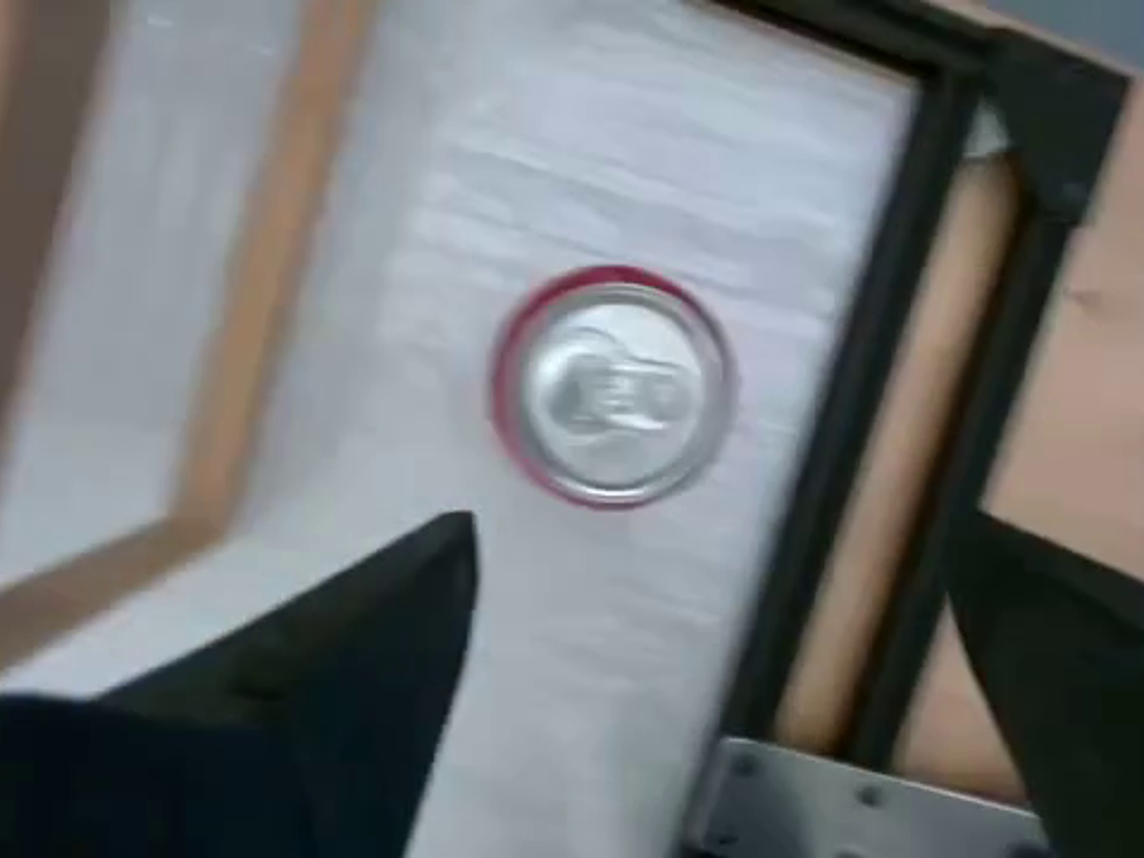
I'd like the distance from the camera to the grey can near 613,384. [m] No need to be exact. I'd say 0.32 m.
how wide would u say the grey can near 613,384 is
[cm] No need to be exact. The grey can near 613,384: about 10 cm.
